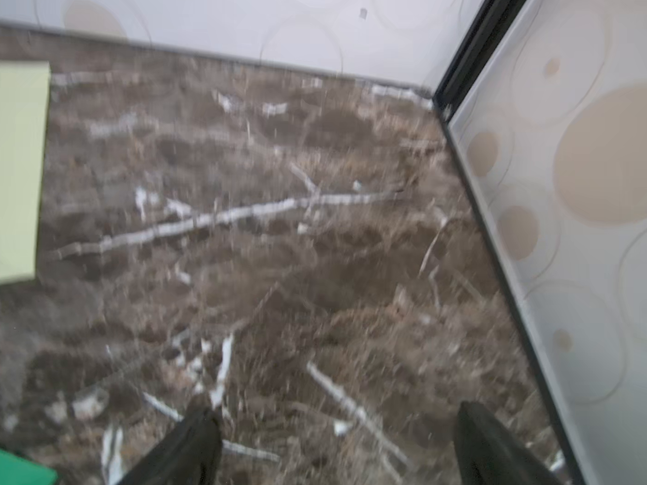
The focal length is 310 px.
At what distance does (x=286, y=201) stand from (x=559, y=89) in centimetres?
29.5

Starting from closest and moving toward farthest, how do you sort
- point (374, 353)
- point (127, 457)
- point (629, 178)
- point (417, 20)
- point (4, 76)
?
point (127, 457), point (374, 353), point (629, 178), point (4, 76), point (417, 20)

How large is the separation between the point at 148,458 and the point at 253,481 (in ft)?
0.431

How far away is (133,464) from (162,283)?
9.8cm

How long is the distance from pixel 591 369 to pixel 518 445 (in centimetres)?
27.6

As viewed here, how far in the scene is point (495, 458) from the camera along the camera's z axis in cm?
7.5

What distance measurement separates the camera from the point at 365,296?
0.244 m

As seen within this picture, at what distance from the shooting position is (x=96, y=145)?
259 millimetres

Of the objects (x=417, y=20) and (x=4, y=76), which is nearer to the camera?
(x=4, y=76)

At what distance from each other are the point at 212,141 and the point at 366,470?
269mm

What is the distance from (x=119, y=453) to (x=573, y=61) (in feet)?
1.527

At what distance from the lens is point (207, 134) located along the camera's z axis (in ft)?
0.946

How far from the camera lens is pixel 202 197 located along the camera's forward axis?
0.257 metres

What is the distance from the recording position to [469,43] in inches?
14.36

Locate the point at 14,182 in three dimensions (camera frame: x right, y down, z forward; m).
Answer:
(-0.221, -0.040, 0.231)

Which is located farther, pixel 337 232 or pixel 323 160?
pixel 323 160

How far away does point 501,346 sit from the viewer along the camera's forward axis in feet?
0.812

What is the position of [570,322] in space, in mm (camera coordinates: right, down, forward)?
(232, 70, 279)

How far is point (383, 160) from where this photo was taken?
0.322 m

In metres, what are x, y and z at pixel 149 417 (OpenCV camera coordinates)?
(-0.100, 0.094, 0.181)

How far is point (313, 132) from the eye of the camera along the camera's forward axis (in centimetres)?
31.9

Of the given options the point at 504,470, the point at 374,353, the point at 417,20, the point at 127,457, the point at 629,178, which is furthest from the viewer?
the point at 417,20

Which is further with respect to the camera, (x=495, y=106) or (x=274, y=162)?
(x=495, y=106)
